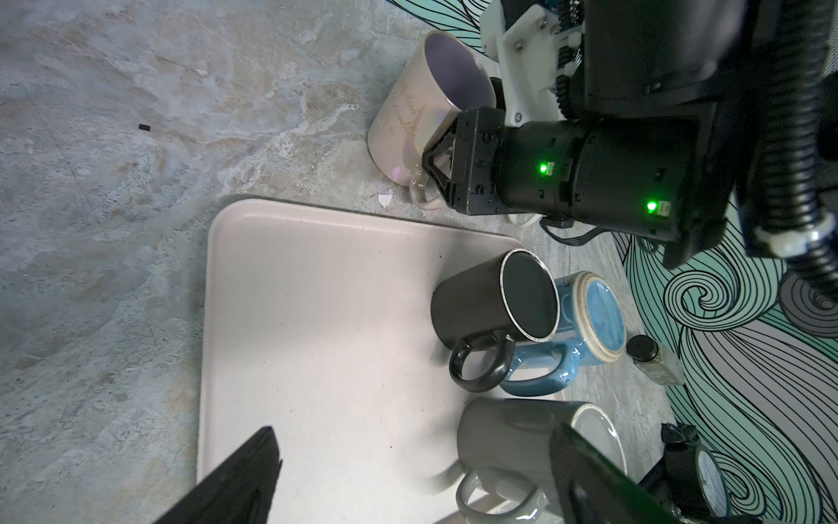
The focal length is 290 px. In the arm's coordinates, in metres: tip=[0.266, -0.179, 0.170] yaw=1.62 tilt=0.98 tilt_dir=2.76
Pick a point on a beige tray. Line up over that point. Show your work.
Beige tray: at (327, 355)
Where the gripper would land: (300, 412)
Gap right in the image: about 0.017 m
Gap up in the image: about 0.040 m
Image right, in the arm's axes = (cos(yaw), sin(yaw)) = (cos(1.62), sin(1.62)) = (-0.049, 0.999)
Image up, in the arm's axes = (-sin(yaw), cos(yaw)) = (-0.999, -0.049)
Move = gap right * image right + gap up * image up = 0.017 * (-0.049, 0.999) + 0.040 * (-0.999, -0.049) = (-0.041, 0.015) m
Target = tip + move = (0.266, -0.179) + (-0.041, 0.015) = (0.225, -0.164) m
Distance to move = sqrt((-0.041)^2 + 0.015^2) = 0.044 m
Lined up to begin with (within 0.02 m)? 0.044 >= 0.02, so no
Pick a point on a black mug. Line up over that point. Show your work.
Black mug: at (496, 304)
Where the gripper would land: (300, 412)
Gap right in the image: about 0.131 m
Gap up in the image: about 0.078 m
Image right, in the arm's axes = (cos(yaw), sin(yaw)) = (cos(1.62), sin(1.62)) = (-0.049, 0.999)
Image up, in the arm's axes = (-sin(yaw), cos(yaw)) = (-0.999, -0.049)
Move = gap right * image right + gap up * image up = 0.131 * (-0.049, 0.999) + 0.078 * (-0.999, -0.049) = (-0.084, 0.127) m
Target = tip + move = (0.266, -0.179) + (-0.084, 0.127) = (0.182, -0.052) m
Distance to move = sqrt((-0.084)^2 + 0.127^2) = 0.152 m
Lined up to begin with (within 0.02 m)? 0.152 >= 0.02, so no
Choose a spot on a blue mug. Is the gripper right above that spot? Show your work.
Blue mug: at (589, 339)
Where the gripper would land: (300, 412)
Gap right in the image: about 0.223 m
Gap up in the image: about 0.054 m
Image right, in the arm's axes = (cos(yaw), sin(yaw)) = (cos(1.62), sin(1.62)) = (-0.049, 0.999)
Image up, in the arm's axes = (-sin(yaw), cos(yaw)) = (-0.999, -0.049)
Move = gap right * image right + gap up * image up = 0.223 * (-0.049, 0.999) + 0.054 * (-0.999, -0.049) = (-0.065, 0.220) m
Target = tip + move = (0.266, -0.179) + (-0.065, 0.220) = (0.201, 0.041) m
Distance to move = sqrt((-0.065)^2 + 0.220^2) = 0.229 m
Lined up (within 0.02 m)? 0.229 >= 0.02, so no
